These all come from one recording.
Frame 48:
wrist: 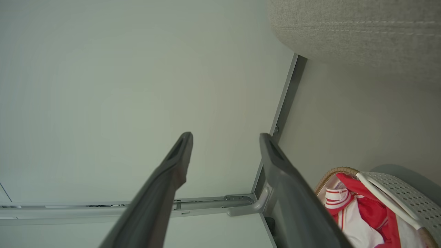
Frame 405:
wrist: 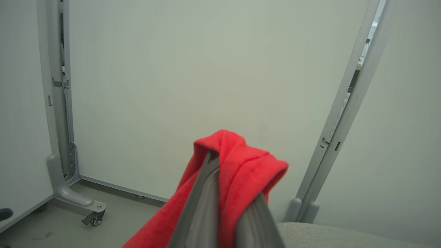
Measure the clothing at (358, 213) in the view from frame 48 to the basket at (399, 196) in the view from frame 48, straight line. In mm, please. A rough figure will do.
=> 110
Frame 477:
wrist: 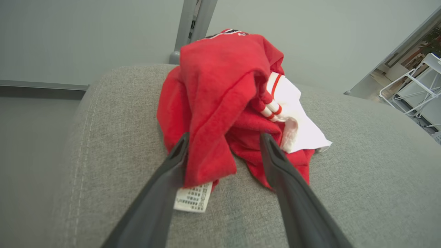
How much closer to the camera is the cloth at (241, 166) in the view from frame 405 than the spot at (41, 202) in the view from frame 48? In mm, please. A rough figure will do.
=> 644
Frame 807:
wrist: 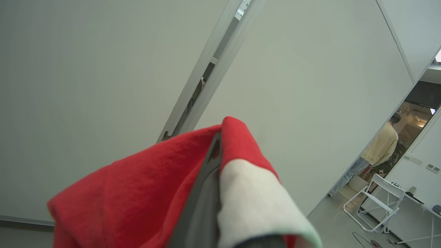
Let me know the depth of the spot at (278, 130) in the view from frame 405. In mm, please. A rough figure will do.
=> 598
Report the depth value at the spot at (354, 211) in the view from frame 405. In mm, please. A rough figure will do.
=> 641
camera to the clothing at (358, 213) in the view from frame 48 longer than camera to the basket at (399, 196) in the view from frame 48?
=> Yep
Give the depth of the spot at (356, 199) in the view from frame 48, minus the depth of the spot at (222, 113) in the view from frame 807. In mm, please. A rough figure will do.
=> -198
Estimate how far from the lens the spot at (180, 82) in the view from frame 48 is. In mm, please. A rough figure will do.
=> 618
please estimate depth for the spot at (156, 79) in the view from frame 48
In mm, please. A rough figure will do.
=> 597
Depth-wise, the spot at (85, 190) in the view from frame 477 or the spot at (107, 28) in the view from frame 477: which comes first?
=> spot at (85, 190) in the view from frame 477
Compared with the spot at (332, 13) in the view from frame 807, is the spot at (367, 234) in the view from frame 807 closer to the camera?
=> Nope
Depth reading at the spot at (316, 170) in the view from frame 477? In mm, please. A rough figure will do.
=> 189
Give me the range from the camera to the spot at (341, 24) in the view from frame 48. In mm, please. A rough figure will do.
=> 169
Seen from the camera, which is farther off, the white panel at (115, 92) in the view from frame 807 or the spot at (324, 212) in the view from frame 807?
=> spot at (324, 212) in the view from frame 807
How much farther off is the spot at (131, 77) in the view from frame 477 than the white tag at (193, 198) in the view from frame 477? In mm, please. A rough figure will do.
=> 108
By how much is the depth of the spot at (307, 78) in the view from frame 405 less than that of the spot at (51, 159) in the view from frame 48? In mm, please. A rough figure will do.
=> 103
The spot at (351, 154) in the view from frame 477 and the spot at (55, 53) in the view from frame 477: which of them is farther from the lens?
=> spot at (55, 53) in the view from frame 477
